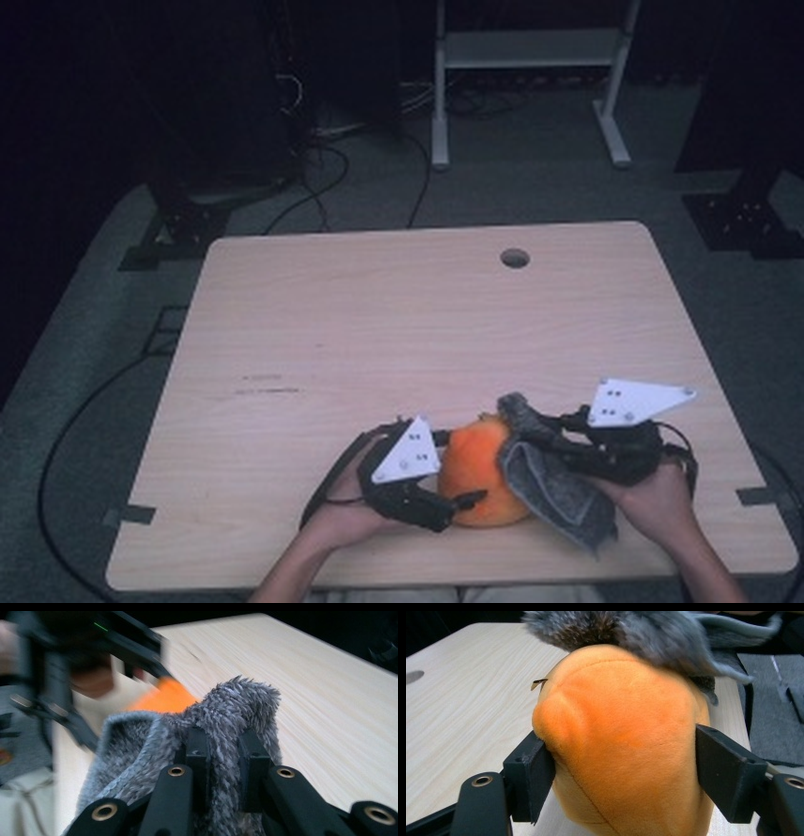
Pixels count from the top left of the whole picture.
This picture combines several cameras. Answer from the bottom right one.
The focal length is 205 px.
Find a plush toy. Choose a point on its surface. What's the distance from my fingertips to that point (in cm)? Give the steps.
Where the fingertips would meet: at (622, 737), depth ≈ 11.4 cm
Plush toy: at (627, 733), depth ≈ 7.8 cm
Ahead = object depth − fingertip depth = 7.8 − 11.4 = -3.6 cm
Right of the fingertips ≈ -0.1 cm
Down from the fingertips ≈ -0.4 cm
Straight-line distance = √(ahead² + right² + down²) = √((-3.6)² + (-0.1)² + (-0.4)²) = 3.6 cm
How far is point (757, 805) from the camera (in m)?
0.07
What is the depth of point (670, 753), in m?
0.08
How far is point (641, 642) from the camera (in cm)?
10.6
